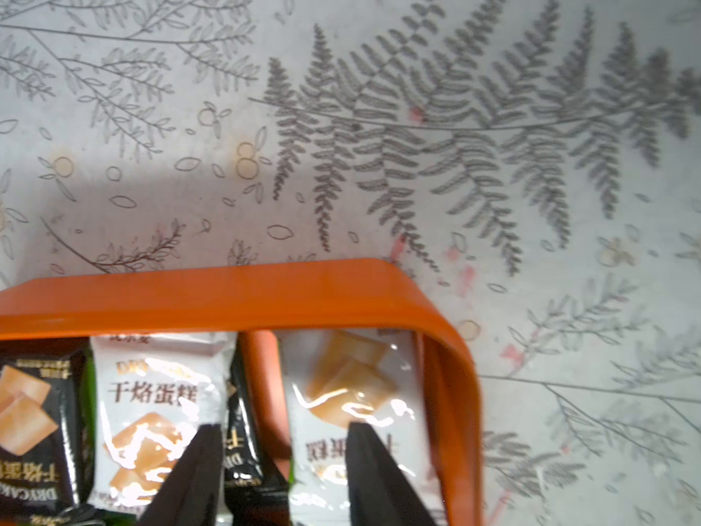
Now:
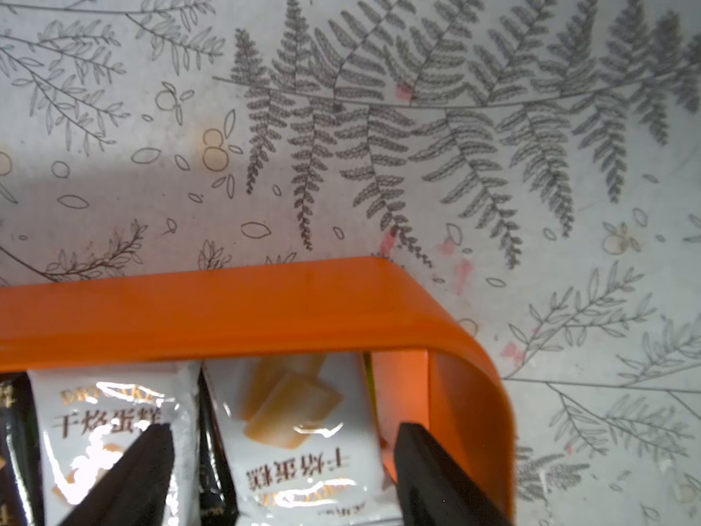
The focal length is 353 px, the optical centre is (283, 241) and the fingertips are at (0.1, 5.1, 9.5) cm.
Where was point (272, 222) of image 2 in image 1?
[295, 225]
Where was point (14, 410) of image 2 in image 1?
[70, 381]
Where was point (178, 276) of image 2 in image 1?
[210, 270]
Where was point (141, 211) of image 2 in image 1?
[180, 212]
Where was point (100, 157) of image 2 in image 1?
[148, 164]
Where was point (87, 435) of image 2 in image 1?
[135, 402]
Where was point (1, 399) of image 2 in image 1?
[60, 372]
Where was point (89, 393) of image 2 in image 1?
[139, 366]
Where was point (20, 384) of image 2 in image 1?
[77, 358]
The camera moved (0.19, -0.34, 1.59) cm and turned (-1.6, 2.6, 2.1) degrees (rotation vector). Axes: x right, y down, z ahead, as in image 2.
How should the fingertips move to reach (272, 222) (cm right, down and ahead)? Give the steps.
Match in image 1: (295, 225)
Lens distortion: small
Corrected for the turn = (295, 225) rotated by (1.6, -2.6, -2.1) degrees = (278, 215)
Shift in y = 215 − 222 = -7 px, too small to triangulate
Estimated depth ≈ 12.5 cm
Right of the camera = (x − centre x) × depth ÷ focal length = (272 − 283) × 12.5 ÷ 353 = -0.4 cm
Down from the camera = (y − centre y) × depth ÷ focal length = (222 − 241) × 12.5 ÷ 353 = -0.7 cm
Offset = (right, down, depth) − fingertips = (-0.4, -0.7, 12.5) − (0.1, 5.1, 9.5) = (-0.5, -5.8, 3.0) cm
Is that point where the fingertips would close? no
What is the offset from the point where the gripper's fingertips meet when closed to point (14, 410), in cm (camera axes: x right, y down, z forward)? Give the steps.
Match in image 1: (70, 381)
Lens distortion: small
Corrected for the turn = (70, 381) rotated by (1.6, -2.6, -2.1) degrees = (55, 382)
Shift in x = 55 − 14 = 41 px
Pixels from centre = 55 − 283 = -228 px
Depth = (focal length × move right − pixels from centre × move ahead) ÷ shift = (353 × 0.19 − (-228) × 1.59) ÷ 41 = (67.07 − (-362.52)) ÷ 41 = 429.59 ÷ 41 = 10.5 cm
Right of the camera ≈ -8.0 cm
Down from the camera ≈ 4.7 cm
Offset = (right, down, depth) − fingertips = (-8.0, 4.7, 10.5) − (0.1, 5.1, 9.5) = (-8.1, -0.4, 1.0) cm
Is that point where the fingertips would close? no
